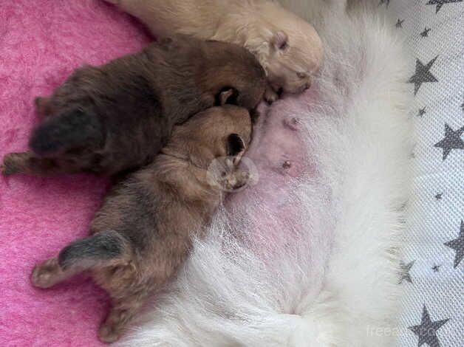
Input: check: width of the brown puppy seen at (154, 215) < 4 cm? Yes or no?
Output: No
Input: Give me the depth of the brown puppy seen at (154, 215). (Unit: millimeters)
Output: 517 mm
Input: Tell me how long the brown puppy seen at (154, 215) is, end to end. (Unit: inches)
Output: 7.1 in
